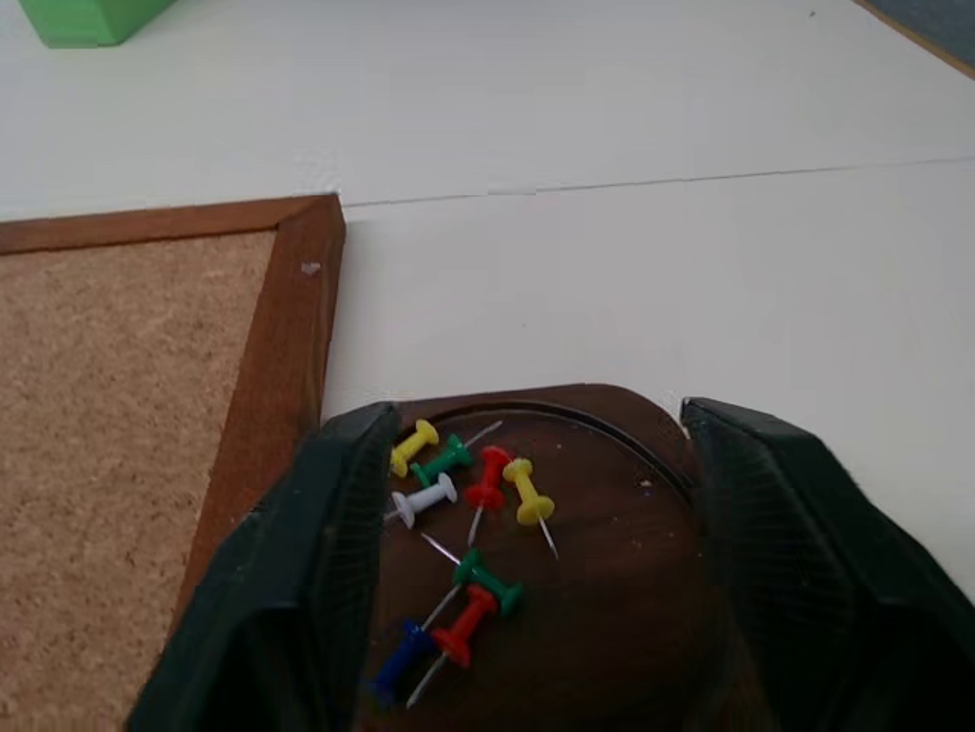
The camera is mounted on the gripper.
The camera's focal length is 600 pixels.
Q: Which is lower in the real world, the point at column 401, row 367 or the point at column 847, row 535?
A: the point at column 401, row 367
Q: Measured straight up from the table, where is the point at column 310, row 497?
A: 62 millimetres
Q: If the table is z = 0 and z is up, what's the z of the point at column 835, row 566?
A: 62 millimetres
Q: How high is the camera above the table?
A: 122 millimetres
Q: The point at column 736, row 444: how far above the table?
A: 54 millimetres
